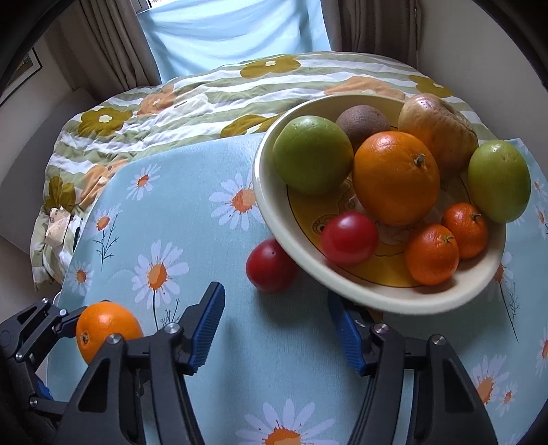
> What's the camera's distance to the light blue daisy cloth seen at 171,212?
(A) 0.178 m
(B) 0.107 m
A
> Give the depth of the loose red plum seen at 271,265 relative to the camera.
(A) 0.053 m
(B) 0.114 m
B
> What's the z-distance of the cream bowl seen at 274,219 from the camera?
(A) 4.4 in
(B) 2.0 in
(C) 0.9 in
A
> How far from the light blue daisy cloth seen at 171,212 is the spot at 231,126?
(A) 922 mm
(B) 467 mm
B
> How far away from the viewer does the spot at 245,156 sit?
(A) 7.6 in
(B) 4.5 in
A
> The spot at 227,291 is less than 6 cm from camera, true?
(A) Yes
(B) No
B
